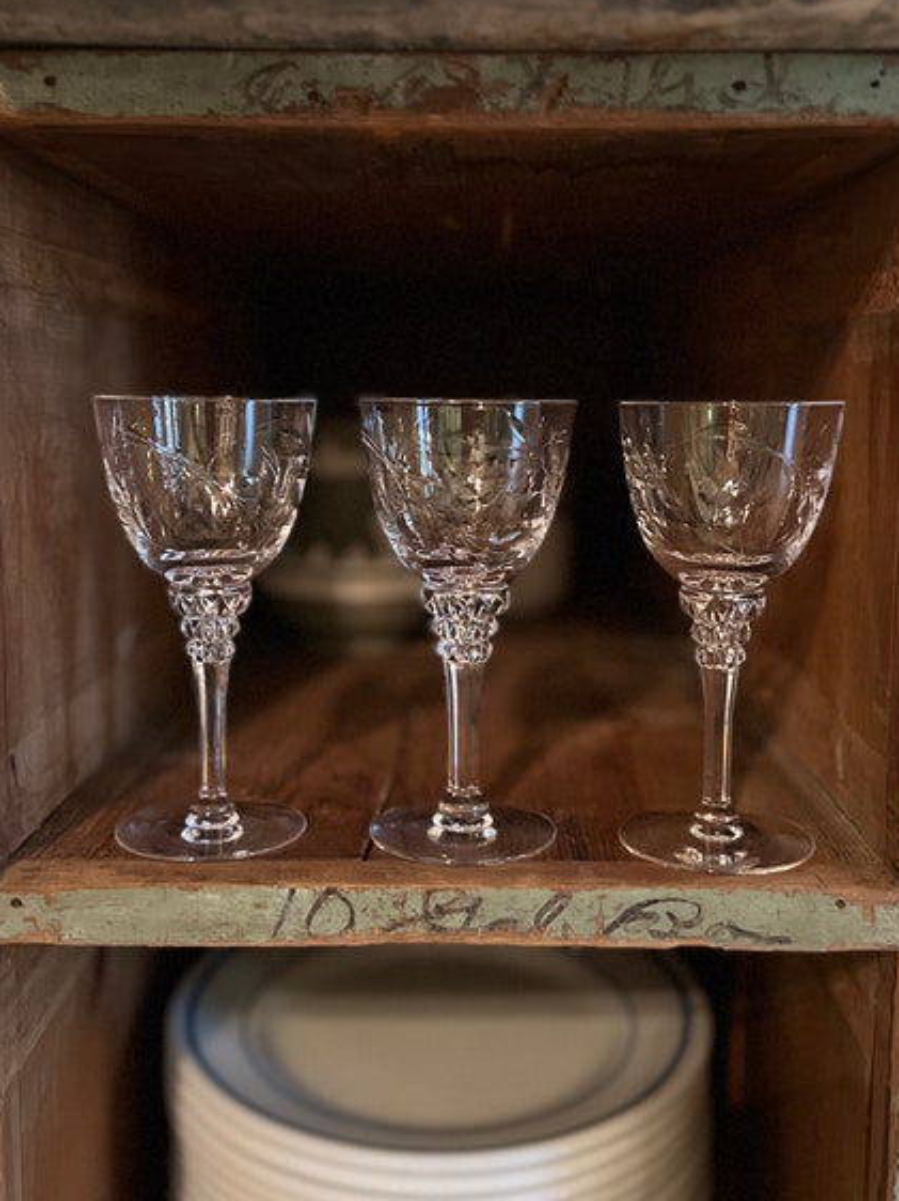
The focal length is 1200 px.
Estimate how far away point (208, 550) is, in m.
0.559
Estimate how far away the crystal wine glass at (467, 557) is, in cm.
55.8
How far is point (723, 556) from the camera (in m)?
0.548
